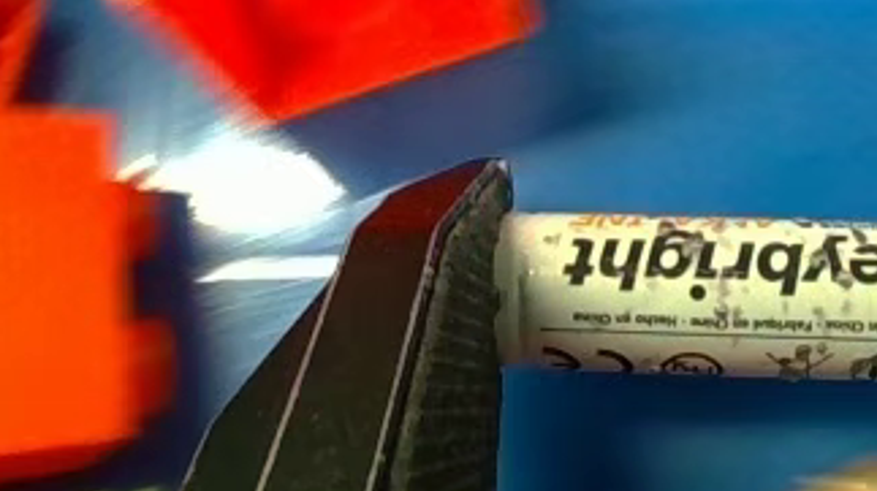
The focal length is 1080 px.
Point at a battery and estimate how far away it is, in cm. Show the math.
Pixel: (620, 294)
Edge pixels: (774, 375), (778, 221)
Span in pixels = √((778 - 774)² + (375 - 221)²) = 154 px
True span ≈ 1.4 cm
Distance from the camera = focal length × true span / span in pixels = 1080 × 1.4 / 154 = 9.8 cm
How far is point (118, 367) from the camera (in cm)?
10.2
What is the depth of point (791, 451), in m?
0.10
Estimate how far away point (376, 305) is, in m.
0.07
